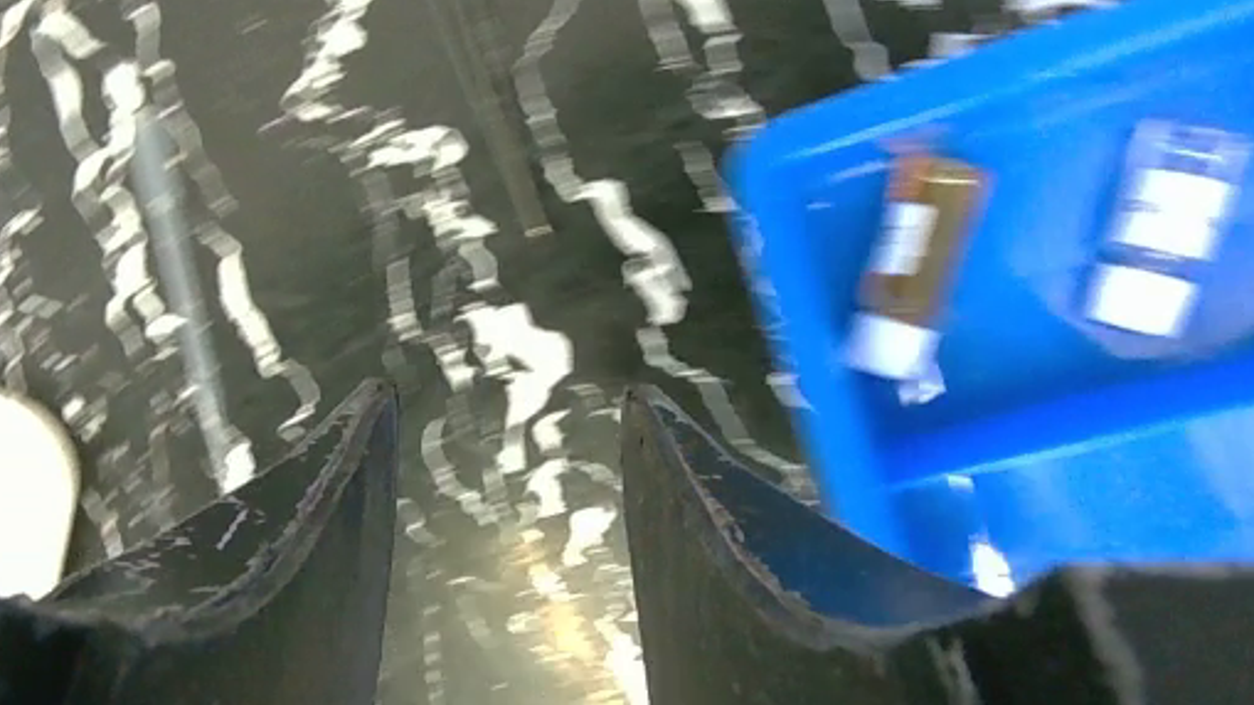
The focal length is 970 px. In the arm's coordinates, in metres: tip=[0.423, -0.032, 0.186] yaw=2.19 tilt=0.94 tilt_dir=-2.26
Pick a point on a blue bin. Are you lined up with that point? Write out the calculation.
Blue bin: pixel (1075, 442)
Going straight down, the gripper lands at: (704, 359)
Offset right in the image ≈ 0.097 m
Offset up in the image ≈ -0.017 m
Image right, in the arm's axes = (cos(yaw), sin(yaw)) = (cos(2.19), sin(2.19)) = (-0.580, 0.814)
Image up, in the arm's axes = (-sin(yaw), cos(yaw)) = (-0.814, -0.580)
Move = offset right × image right + offset up × image up = 0.097 × (-0.580, 0.814) + (-0.017) × (-0.814, -0.580) = (-0.042, 0.089) m
Target = tip + move = (0.423, -0.032) + (-0.042, 0.089) = (0.381, 0.057) m
Distance to move = √((-0.042)² + 0.089²) = 0.098 m
Lined up (within 0.02 m)? 0.098 ≥ 0.02, so no
